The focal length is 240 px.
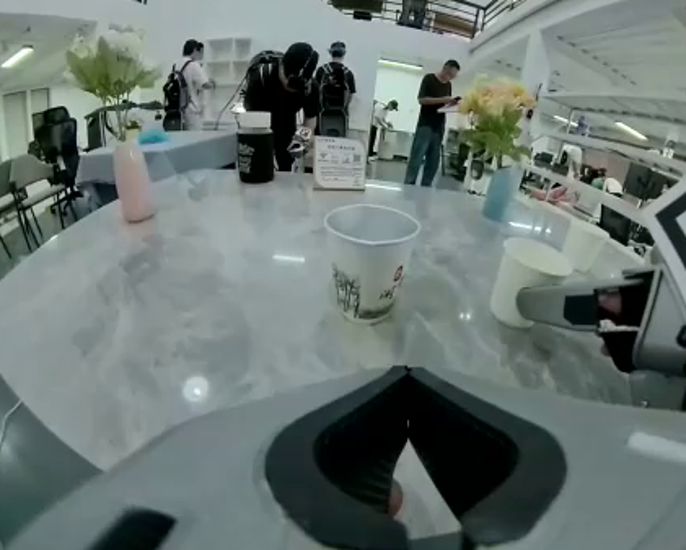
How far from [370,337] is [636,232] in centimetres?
321.0

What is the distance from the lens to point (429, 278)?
0.278m

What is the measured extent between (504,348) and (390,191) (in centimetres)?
47.0

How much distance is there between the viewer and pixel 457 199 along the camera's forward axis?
1.843 feet

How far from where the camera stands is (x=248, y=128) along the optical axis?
1.626 feet

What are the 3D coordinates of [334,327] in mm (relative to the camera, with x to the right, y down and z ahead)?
(-8, 45, 218)

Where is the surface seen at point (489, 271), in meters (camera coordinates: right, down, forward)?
(0.195, -0.001, 0.292)

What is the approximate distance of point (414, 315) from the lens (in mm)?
228

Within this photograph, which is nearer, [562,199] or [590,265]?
[590,265]

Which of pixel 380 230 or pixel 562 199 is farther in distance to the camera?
pixel 562 199

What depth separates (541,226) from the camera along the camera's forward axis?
1.513 feet

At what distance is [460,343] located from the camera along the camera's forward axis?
197 mm

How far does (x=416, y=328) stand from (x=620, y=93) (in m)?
2.421

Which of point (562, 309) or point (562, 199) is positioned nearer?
point (562, 309)

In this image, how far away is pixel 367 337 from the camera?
0.208 meters

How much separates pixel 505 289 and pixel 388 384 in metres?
0.173

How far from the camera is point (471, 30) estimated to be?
2976 millimetres

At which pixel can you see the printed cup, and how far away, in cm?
(370, 260), 17.2 cm
